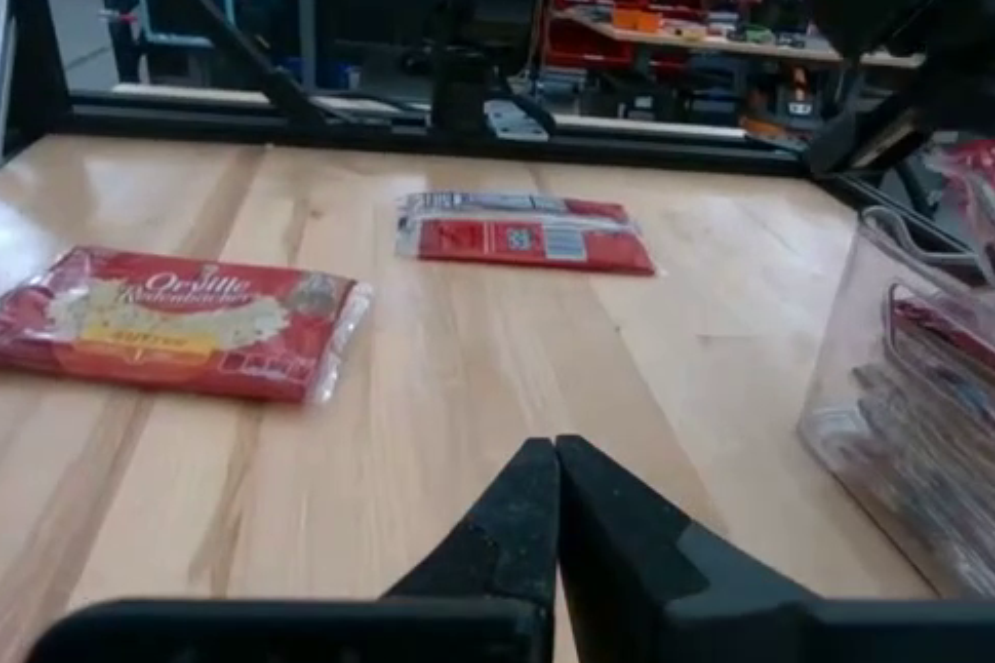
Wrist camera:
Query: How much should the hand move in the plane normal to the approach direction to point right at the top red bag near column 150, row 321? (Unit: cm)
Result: left 17.3 cm and down 4.4 cm
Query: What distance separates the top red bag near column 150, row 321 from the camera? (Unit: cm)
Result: 32.0 cm
